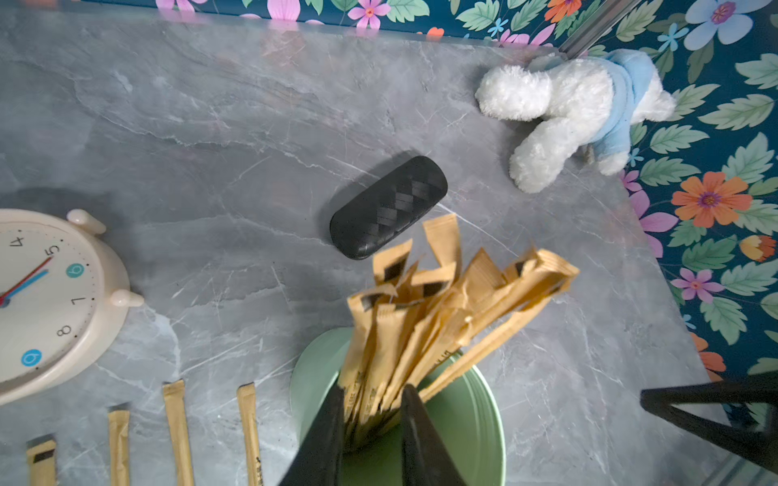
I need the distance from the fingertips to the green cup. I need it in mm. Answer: 98
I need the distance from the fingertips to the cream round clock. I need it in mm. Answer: 248
